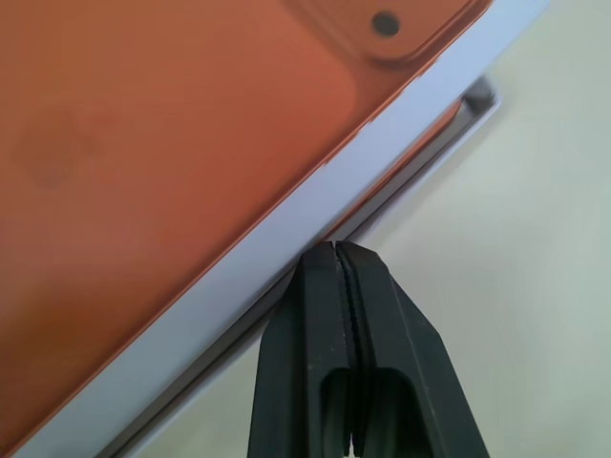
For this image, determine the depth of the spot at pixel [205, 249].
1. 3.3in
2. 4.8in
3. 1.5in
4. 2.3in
1. 3.3in
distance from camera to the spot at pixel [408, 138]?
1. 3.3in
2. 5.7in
1. 3.3in
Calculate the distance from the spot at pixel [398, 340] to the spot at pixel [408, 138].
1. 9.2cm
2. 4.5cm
2. 4.5cm
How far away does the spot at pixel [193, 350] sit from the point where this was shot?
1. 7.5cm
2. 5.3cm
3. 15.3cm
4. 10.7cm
1. 7.5cm
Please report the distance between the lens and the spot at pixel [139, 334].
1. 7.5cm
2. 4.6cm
1. 7.5cm
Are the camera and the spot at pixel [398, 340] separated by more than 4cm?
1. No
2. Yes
2. Yes
